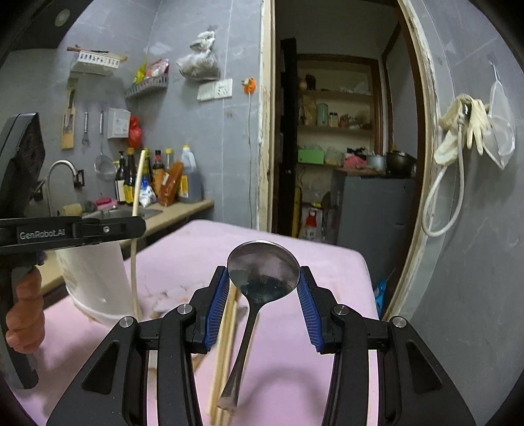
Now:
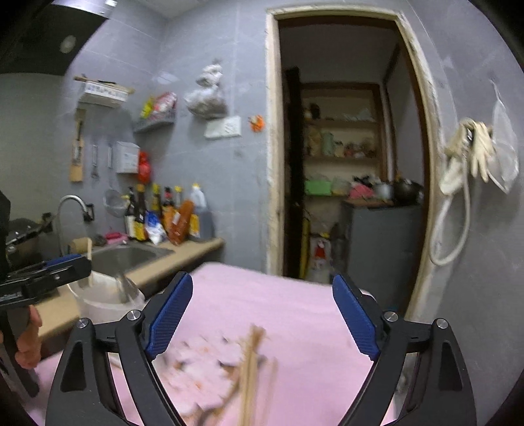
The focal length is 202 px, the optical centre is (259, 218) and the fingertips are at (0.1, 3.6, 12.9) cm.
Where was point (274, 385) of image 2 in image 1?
[253, 336]
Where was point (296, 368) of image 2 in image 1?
[279, 320]
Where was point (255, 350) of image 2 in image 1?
[236, 300]
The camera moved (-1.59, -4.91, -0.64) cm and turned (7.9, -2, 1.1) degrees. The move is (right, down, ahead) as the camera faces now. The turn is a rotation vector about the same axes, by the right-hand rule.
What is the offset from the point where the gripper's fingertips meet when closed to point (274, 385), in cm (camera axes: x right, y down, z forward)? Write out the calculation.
In image 1: (253, 336)
Lens distortion: too large to triangulate
Depth by eye ≈ 20.1 cm
Right of the camera ≈ 2.0 cm
Down from the camera ≈ 22.4 cm
Offset = (right, down, depth) - fingertips = (2.0, 22.4, 20.1) - (0.1, 3.6, 12.9) = (1.9, 18.8, 7.2) cm
Is that point where the fingertips would close? no
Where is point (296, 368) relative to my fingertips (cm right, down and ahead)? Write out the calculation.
In image 1: (279, 320)
Lens distortion: too large to triangulate
Depth by eye ≈ 23.0 cm
Right of the camera ≈ 5.4 cm
Down from the camera ≈ 21.7 cm
Offset = (right, down, depth) - fingertips = (5.4, 21.7, 23.0) - (0.1, 3.6, 12.9) = (5.3, 18.1, 10.1) cm
Is that point where the fingertips would close? no
